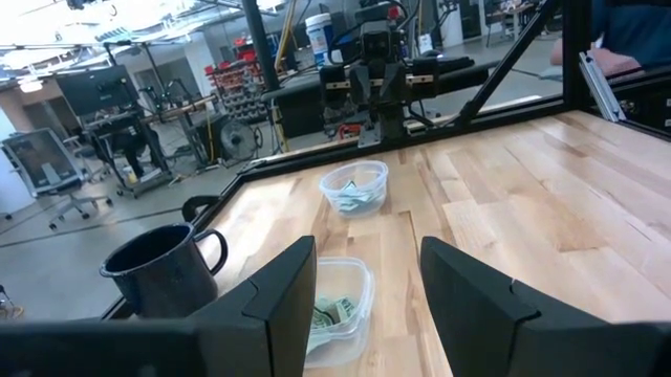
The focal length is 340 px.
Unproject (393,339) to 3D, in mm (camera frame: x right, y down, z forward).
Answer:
(46, 123, 280)

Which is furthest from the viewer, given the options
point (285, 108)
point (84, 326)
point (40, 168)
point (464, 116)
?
point (40, 168)

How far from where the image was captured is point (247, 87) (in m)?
4.605

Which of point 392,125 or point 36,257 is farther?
point 36,257

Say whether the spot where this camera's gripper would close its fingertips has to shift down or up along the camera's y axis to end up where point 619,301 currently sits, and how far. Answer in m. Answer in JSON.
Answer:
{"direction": "down", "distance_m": 0.065}

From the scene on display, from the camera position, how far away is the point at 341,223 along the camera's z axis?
486 millimetres

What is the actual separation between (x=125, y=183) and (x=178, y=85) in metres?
1.406

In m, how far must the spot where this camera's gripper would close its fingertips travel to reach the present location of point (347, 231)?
0.354

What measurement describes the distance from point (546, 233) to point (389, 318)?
19.0 centimetres

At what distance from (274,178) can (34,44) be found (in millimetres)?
5076

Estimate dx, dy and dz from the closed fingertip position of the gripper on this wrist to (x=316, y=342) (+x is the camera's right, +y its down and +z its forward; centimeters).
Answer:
(-2.8, 10.3, 16.2)

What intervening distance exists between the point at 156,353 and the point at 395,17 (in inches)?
22.94

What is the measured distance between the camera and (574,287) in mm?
280

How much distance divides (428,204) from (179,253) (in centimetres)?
31.4

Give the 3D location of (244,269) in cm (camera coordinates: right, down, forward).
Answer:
(-12.3, 10.2, 44.4)

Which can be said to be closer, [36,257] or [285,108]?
[285,108]

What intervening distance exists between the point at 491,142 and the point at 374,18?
288 millimetres

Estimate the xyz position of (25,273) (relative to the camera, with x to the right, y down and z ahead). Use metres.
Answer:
(-2.372, 0.624, 2.548)

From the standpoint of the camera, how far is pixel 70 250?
2709 millimetres

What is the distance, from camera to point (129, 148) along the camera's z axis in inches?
142.96

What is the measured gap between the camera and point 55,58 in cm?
408.2

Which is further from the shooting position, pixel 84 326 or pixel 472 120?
pixel 472 120

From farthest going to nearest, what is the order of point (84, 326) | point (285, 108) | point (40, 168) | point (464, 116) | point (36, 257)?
point (40, 168) > point (36, 257) > point (285, 108) > point (464, 116) > point (84, 326)

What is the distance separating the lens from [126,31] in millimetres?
4120

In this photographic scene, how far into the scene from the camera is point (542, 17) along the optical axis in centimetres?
60.5

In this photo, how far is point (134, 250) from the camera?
392 millimetres

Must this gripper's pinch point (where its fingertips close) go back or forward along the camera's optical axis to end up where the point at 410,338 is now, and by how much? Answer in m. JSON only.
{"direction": "forward", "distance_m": 0.167}
